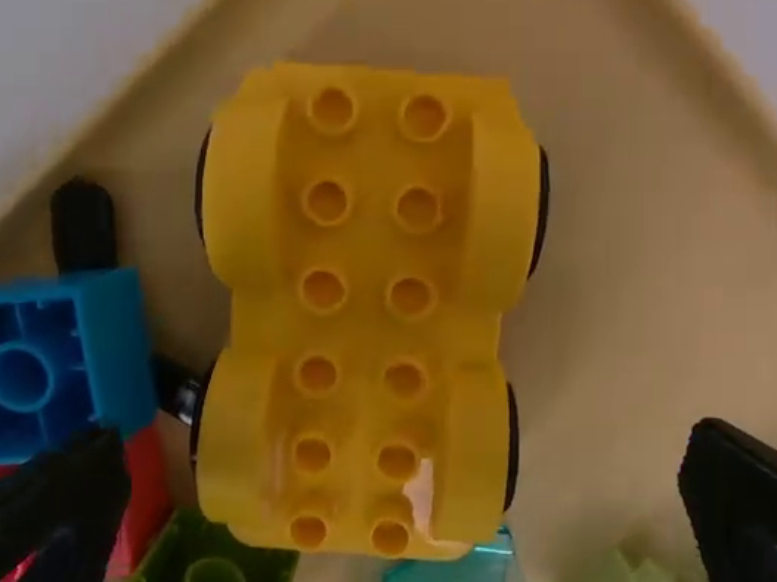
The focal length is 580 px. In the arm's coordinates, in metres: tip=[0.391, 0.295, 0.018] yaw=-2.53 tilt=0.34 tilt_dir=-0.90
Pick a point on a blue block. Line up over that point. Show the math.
Blue block: at (110, 330)
Spot straight below the gripper: (408, 429)
Error right in the picture ≈ -0.057 m
Error up in the picture ≈ 0.016 m
Picture right, in the arm's axes = (cos(yaw), sin(yaw)) = (cos(-2.53), sin(-2.53)) = (-0.819, -0.574)
Picture up, in the arm's axes = (-sin(yaw), cos(yaw)) = (0.574, -0.819)
Move = error right × picture right + error up × picture up = -0.057 × (-0.819, -0.574) + 0.016 × (0.574, -0.819) = (0.056, 0.020) m
Goal = tip + move = (0.391, 0.295) + (0.056, 0.020) = (0.447, 0.315) m
Distance to move = √(0.056² + 0.020²) = 0.059 m
Lined up to begin with (within 0.02 m)? 0.059 ≥ 0.02, so no
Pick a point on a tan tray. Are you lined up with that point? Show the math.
Tan tray: at (628, 226)
Spot straight below the gripper: (408, 429)
Error right in the picture ≈ 0.049 m
Error up in the picture ≈ 0.034 m
Picture right, in the arm's axes = (cos(yaw), sin(yaw)) = (cos(-2.53), sin(-2.53)) = (-0.819, -0.574)
Picture up, in the arm's axes = (-sin(yaw), cos(yaw)) = (0.574, -0.819)
Move = error right × picture right + error up × picture up = 0.049 × (-0.819, -0.574) + 0.034 × (0.574, -0.819) = (-0.021, -0.056) m
Goal = tip + move = (0.391, 0.295) + (-0.021, -0.056) = (0.370, 0.239) m
Distance to move = √((-0.021)² + (-0.056)²) = 0.060 m
Lined up (within 0.02 m)? 0.060 ≥ 0.02, so no
